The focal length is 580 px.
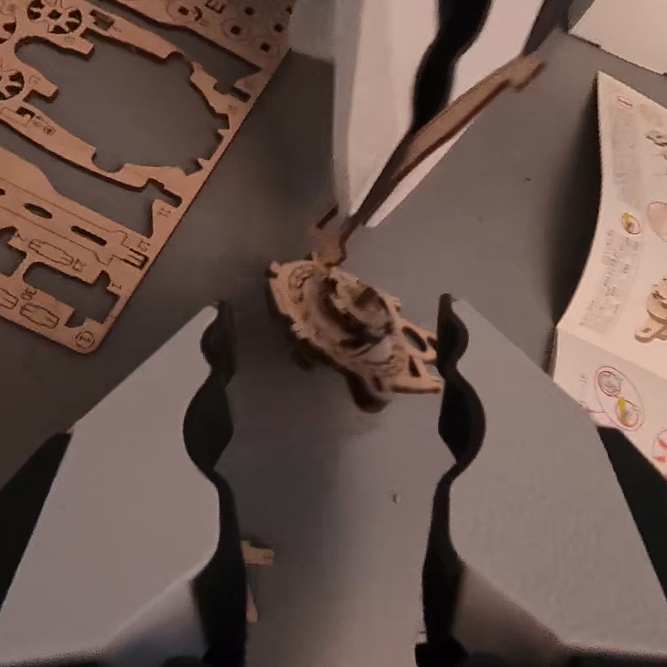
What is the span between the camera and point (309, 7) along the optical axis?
0.18 m

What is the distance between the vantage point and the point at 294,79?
221 mm

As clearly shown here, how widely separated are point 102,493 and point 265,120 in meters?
0.16

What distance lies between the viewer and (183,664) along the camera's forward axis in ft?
0.20

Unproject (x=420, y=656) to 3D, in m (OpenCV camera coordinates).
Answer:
(0.024, 0.090, 0.157)

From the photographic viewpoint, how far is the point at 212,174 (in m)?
0.19

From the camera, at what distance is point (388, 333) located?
0.15 m

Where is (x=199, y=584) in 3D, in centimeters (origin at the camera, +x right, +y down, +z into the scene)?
(-1.6, 3.0, 6.9)

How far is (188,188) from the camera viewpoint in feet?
0.61

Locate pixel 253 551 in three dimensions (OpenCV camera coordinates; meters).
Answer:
(-0.021, 0.058, 0.152)

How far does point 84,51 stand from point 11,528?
0.561ft

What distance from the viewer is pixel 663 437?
20.8 cm

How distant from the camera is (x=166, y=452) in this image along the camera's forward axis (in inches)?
3.45

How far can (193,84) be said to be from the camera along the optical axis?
0.667 ft
